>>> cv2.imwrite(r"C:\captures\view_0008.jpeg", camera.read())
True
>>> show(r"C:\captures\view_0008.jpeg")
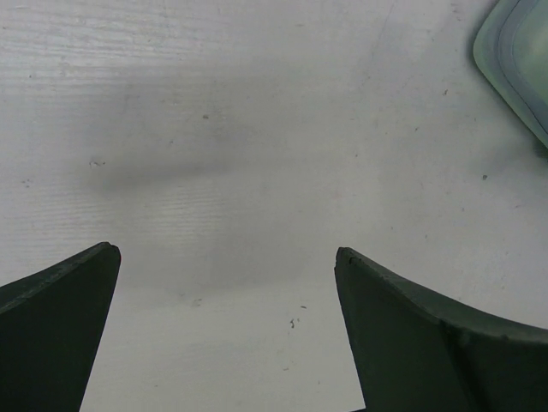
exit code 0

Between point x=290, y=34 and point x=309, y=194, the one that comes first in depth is point x=290, y=34.
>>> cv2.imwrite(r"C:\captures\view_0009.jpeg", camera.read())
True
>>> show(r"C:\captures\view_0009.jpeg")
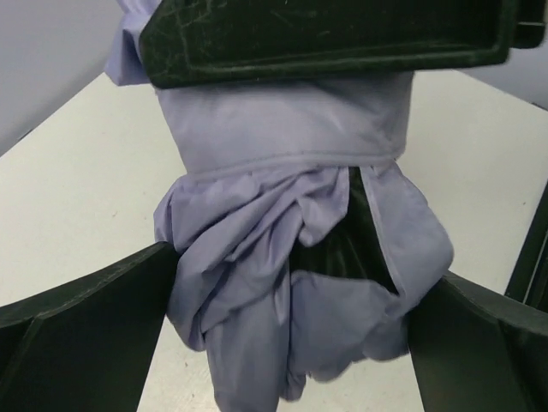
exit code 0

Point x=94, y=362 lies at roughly 9 cm from the camera.
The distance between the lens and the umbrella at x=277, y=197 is 10 cm.
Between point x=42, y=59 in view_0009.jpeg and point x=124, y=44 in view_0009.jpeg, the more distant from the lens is point x=42, y=59 in view_0009.jpeg.
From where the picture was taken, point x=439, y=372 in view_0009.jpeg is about 10 cm away.
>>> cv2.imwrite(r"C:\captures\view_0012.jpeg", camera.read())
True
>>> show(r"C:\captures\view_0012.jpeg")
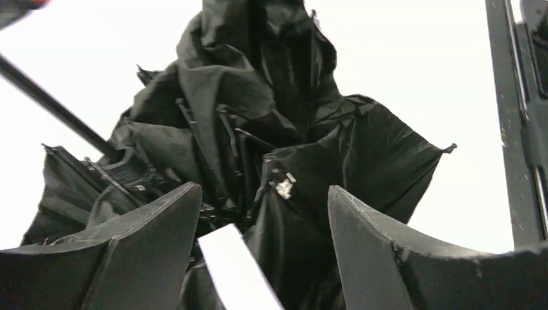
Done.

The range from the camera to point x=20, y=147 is 48 cm.
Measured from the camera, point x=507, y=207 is 31 cm away.
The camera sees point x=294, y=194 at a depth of 23 cm.
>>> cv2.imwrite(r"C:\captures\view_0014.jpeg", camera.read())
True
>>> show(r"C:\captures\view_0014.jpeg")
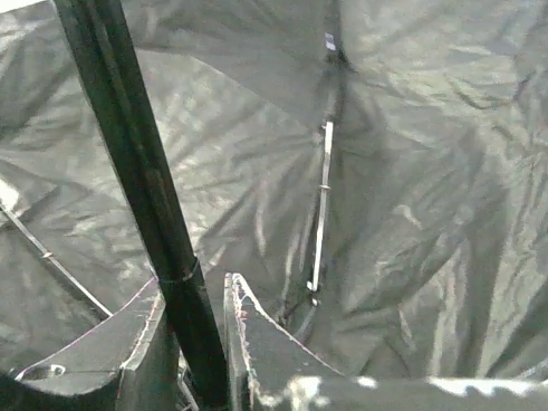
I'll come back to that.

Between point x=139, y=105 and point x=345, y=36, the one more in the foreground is point x=139, y=105.
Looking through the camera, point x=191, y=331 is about 10 cm away.
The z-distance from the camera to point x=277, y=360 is 8 cm.
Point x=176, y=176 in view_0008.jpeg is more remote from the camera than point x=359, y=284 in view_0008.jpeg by 11 cm.
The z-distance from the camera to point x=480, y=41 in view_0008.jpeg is 28 cm.
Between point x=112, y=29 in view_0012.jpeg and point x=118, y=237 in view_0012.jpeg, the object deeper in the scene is point x=112, y=29 in view_0012.jpeg.
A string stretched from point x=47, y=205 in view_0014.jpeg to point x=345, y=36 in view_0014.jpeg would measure 29 cm.
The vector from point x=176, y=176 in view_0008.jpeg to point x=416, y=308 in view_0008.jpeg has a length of 18 cm.
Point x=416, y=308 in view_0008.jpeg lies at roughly 9 cm from the camera.
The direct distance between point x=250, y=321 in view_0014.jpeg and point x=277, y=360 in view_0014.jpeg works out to 2 cm.
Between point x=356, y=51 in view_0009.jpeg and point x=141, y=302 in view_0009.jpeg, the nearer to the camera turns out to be point x=356, y=51 in view_0009.jpeg.
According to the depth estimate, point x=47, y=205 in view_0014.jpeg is 34 cm from the camera.
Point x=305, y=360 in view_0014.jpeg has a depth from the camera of 8 cm.
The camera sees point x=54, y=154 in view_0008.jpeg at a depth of 21 cm.
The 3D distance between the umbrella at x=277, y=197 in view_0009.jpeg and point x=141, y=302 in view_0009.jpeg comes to 6 cm.
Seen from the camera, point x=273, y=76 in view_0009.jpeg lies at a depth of 8 cm.
